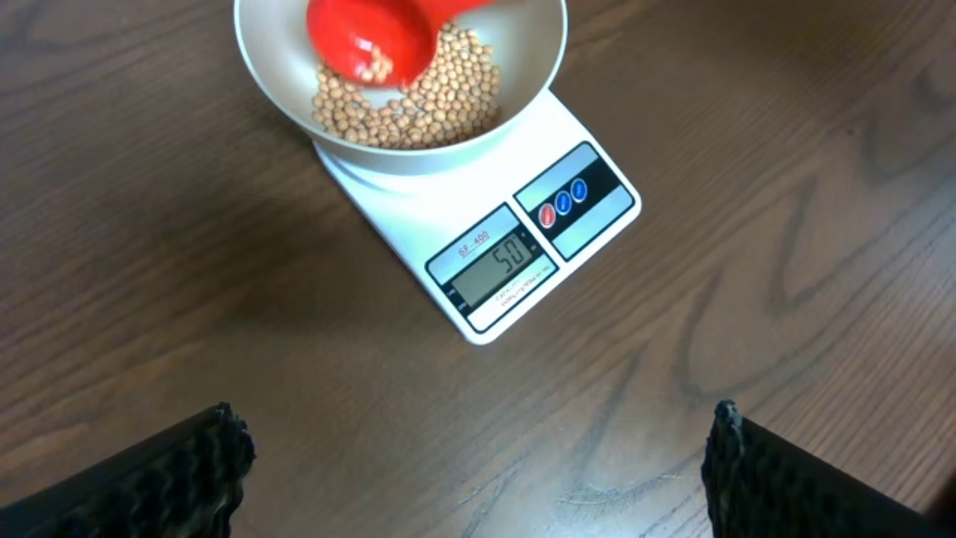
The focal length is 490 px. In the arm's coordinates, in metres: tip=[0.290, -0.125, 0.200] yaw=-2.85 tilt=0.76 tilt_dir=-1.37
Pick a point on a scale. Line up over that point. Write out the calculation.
Scale: pixel (496, 224)
Where the gripper would land: (447, 425)
Gap right in the picture ≈ 0.026 m
Gap up in the picture ≈ 0.121 m
Picture right, in the arm's axes = (cos(yaw), sin(yaw)) = (cos(-2.85), sin(-2.85)) = (-0.958, -0.287)
Picture up, in the arm's axes = (-sin(yaw), cos(yaw)) = (0.287, -0.958)
Move = gap right × picture right + gap up × picture up = 0.026 × (-0.958, -0.287) + 0.121 × (0.287, -0.958) = (0.010, -0.123) m
Goal = tip + move = (0.290, -0.125) + (0.010, -0.123) = (0.300, -0.248) m
Distance to move = √(0.010² + (-0.123)²) = 0.123 m
Lined up before moving (within 0.02 m)? 0.123 ≥ 0.02, so no
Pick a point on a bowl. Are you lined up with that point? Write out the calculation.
Bowl: pixel (519, 24)
Where the gripper would land: (447, 425)
Gap right in the picture ≈ 0.033 m
Gap up in the picture ≈ 0.229 m
Picture right, in the arm's axes = (cos(yaw), sin(yaw)) = (cos(-2.85), sin(-2.85)) = (-0.958, -0.287)
Picture up, in the arm's axes = (-sin(yaw), cos(yaw)) = (0.287, -0.958)
Move = gap right × picture right + gap up × picture up = 0.033 × (-0.958, -0.287) + 0.229 × (0.287, -0.958) = (0.034, -0.229) m
Goal = tip + move = (0.290, -0.125) + (0.034, -0.229) = (0.324, -0.354) m
Distance to move = √(0.034² + (-0.229)²) = 0.232 m
Lined up (within 0.02 m)? 0.232 ≥ 0.02, so no
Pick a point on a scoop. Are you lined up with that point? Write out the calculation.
Scoop: pixel (350, 24)
Where the gripper would land: (447, 425)
Gap right in the picture ≈ -0.059 m
Gap up in the picture ≈ 0.194 m
Picture right, in the arm's axes = (cos(yaw), sin(yaw)) = (cos(-2.85), sin(-2.85)) = (-0.958, -0.287)
Picture up, in the arm's axes = (-sin(yaw), cos(yaw)) = (0.287, -0.958)
Move = gap right × picture right + gap up × picture up = -0.059 × (-0.958, -0.287) + 0.194 × (0.287, -0.958) = (0.112, -0.169) m
Goal = tip + move = (0.290, -0.125) + (0.112, -0.169) = (0.402, -0.294) m
Distance to move = √(0.112² + (-0.169)²) = 0.203 m
Lined up (within 0.02 m)? 0.203 ≥ 0.02, so no
